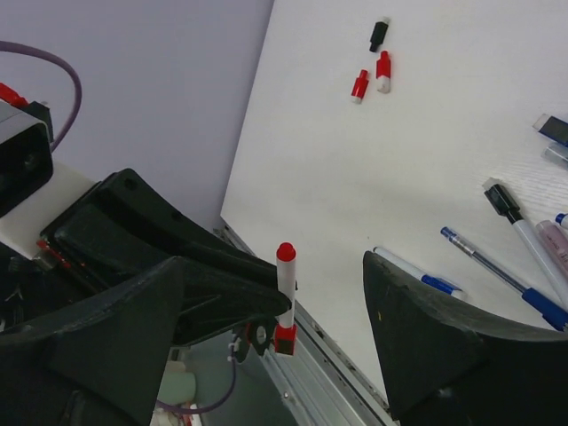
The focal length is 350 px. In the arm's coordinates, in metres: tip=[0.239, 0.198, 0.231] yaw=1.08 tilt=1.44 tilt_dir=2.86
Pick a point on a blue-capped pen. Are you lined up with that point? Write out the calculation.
Blue-capped pen: pixel (555, 315)
Going straight down, the gripper lands at: (524, 303)
Gap right in the image ≈ 0.016 m
Gap up in the image ≈ -0.011 m
Image right, in the arm's axes = (cos(yaw), sin(yaw)) = (cos(1.08), sin(1.08)) = (0.471, 0.882)
Image up, in the arm's axes = (-sin(yaw), cos(yaw)) = (-0.882, 0.471)
Move = gap right × image right + gap up × image up = 0.016 × (0.471, 0.882) + (-0.011) × (-0.882, 0.471) = (0.017, 0.009) m
Target = tip + move = (0.239, 0.198) + (0.017, 0.009) = (0.256, 0.207) m
Distance to move = √(0.017² + 0.009²) = 0.019 m
Lined up (within 0.02 m)? 0.019 < 0.02, so yes
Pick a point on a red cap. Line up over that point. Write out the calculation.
Red cap: pixel (287, 252)
Going straight down, the gripper lands at: (524, 303)
Gap right in the image ≈ -0.024 m
Gap up in the image ≈ 0.015 m
Image right, in the arm's axes = (cos(yaw), sin(yaw)) = (cos(1.08), sin(1.08)) = (0.471, 0.882)
Image up, in the arm's axes = (-sin(yaw), cos(yaw)) = (-0.882, 0.471)
Move = gap right × image right + gap up × image up = -0.024 × (0.471, 0.882) + 0.015 × (-0.882, 0.471) = (-0.025, -0.014) m
Target = tip + move = (0.239, 0.198) + (-0.025, -0.014) = (0.214, 0.184) m
Distance to move = √((-0.025)² + (-0.014)²) = 0.029 m
Lined up before the move (within 0.02 m)? 0.029 ≥ 0.02, so no
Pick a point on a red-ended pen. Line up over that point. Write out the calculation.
Red-ended pen: pixel (361, 82)
Going straight down, the gripper lands at: (524, 303)
Gap right in the image ≈ -0.100 m
Gap up in the image ≈ 0.288 m
Image right, in the arm's axes = (cos(yaw), sin(yaw)) = (cos(1.08), sin(1.08)) = (0.471, 0.882)
Image up, in the arm's axes = (-sin(yaw), cos(yaw)) = (-0.882, 0.471)
Move = gap right × image right + gap up × image up = -0.100 × (0.471, 0.882) + 0.288 × (-0.882, 0.471) = (-0.301, 0.047) m
Target = tip + move = (0.239, 0.198) + (-0.301, 0.047) = (-0.062, 0.245) m
Distance to move = √((-0.301)² + 0.047²) = 0.305 m
Lined up before the move (within 0.02 m)? 0.305 ≥ 0.02, so no
